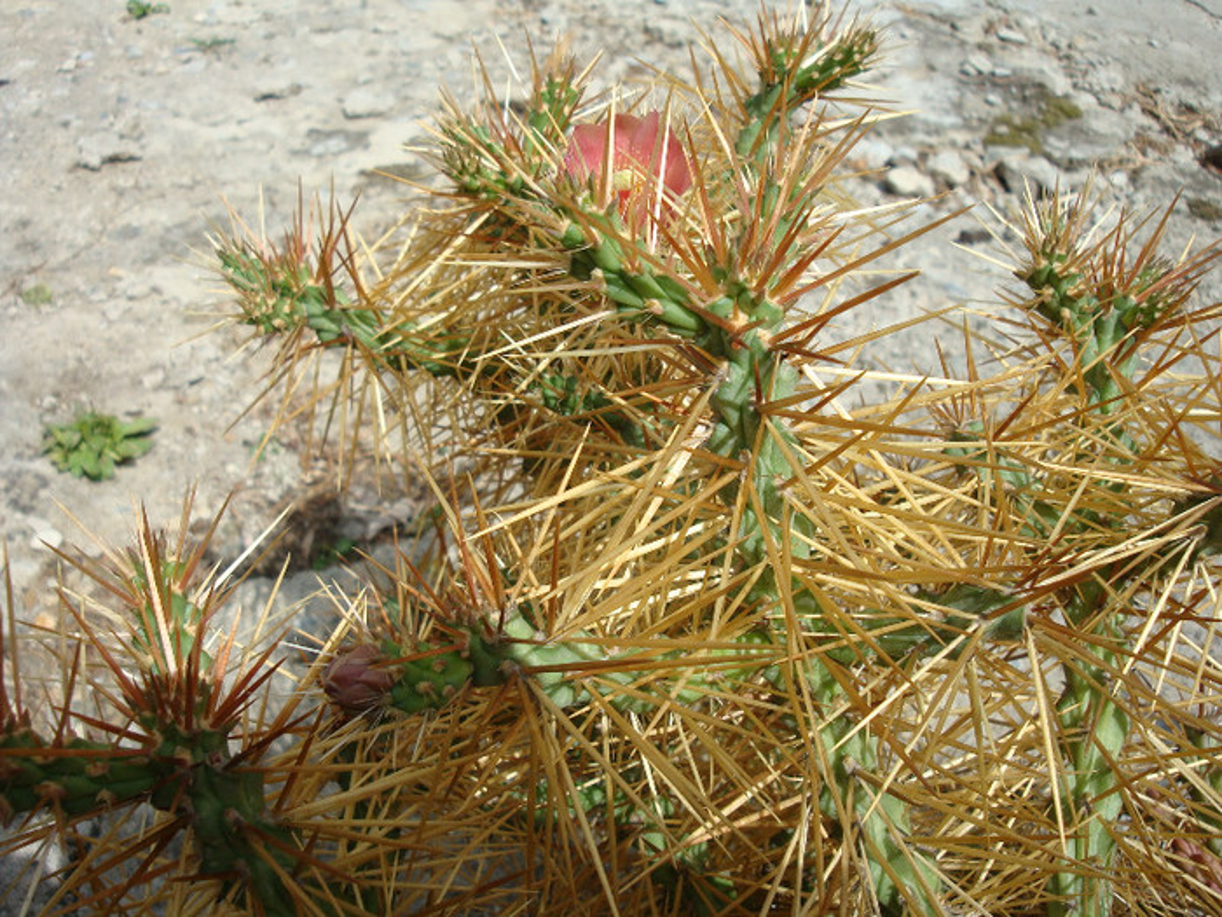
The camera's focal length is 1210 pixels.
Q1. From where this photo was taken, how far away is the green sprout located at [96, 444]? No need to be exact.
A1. About 0.62 meters

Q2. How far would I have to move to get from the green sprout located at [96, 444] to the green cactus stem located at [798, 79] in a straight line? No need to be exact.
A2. About 0.42 meters

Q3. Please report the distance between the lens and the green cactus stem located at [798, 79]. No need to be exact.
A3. About 0.38 meters

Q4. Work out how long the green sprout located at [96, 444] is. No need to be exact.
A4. About 0.06 meters

